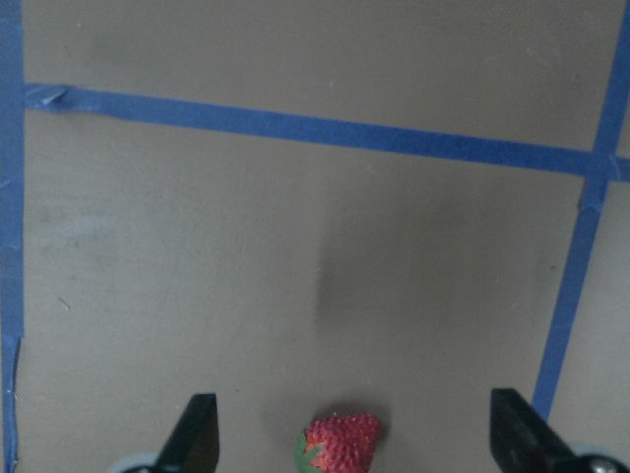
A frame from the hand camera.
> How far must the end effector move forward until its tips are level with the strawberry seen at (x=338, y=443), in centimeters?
2.1cm.
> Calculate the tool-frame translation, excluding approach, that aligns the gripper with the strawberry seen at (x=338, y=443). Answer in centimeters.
Left: 0.4cm, down: 2.8cm.
